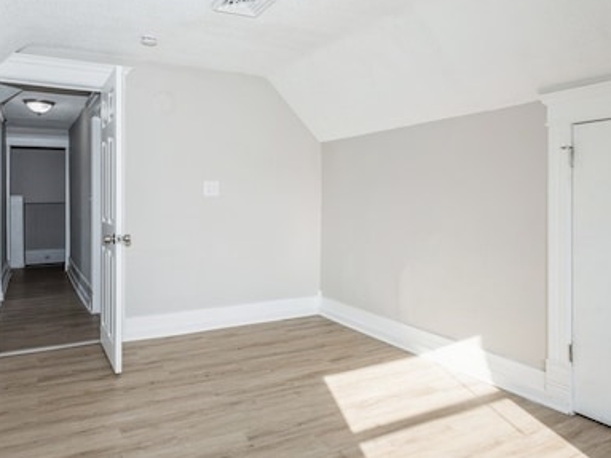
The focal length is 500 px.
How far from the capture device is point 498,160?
332 centimetres

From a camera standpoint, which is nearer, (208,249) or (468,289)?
(468,289)

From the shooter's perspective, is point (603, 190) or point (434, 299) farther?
point (434, 299)

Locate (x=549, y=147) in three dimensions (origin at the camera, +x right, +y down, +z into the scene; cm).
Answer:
(143, -48, 297)

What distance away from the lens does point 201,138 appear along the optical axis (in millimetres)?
4463

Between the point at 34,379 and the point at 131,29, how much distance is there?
7.99 ft

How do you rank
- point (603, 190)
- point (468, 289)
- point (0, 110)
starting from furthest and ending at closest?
point (0, 110) → point (468, 289) → point (603, 190)

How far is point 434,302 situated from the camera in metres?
3.85

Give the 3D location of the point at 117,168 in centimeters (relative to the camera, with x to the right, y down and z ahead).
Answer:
(-125, -40, 326)

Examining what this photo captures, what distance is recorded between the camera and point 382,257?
439 centimetres

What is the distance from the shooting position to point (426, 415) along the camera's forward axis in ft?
9.47

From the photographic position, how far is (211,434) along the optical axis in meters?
2.61

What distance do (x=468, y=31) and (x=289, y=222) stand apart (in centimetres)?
262

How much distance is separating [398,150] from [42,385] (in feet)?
10.3

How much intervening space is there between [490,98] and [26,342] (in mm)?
4029

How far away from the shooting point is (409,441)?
2.59 meters

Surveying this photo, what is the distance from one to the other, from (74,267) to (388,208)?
4861 millimetres

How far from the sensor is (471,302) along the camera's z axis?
3.54 m

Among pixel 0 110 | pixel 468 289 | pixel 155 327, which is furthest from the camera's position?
pixel 0 110

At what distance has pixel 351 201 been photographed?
4.74 metres

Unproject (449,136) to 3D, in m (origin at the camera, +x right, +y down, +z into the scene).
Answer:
(1.05, -0.68, 3.68)

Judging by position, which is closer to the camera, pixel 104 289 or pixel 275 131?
pixel 104 289

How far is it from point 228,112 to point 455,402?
3.07 m
